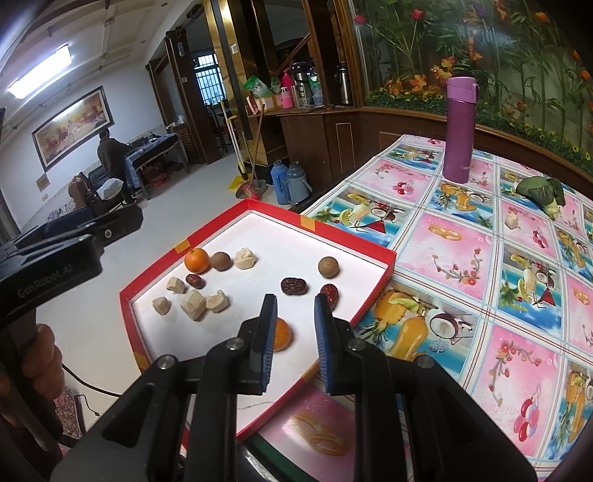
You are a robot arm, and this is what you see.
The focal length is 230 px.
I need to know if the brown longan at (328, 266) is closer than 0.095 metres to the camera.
no
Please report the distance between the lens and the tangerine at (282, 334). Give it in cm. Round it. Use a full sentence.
Relative to the camera, the tangerine at (282, 334) sits at a depth of 18 centimetres.
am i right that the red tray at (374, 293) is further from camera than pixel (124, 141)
no
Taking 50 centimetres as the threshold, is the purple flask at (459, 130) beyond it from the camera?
no
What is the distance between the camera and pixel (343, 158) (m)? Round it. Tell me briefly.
Measured from the camera, pixel (343, 158) is 1.48 metres away.
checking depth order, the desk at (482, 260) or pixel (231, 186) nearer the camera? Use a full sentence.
Looking at the desk at (482, 260) and pixel (231, 186), what sits nearer the lens is the desk at (482, 260).
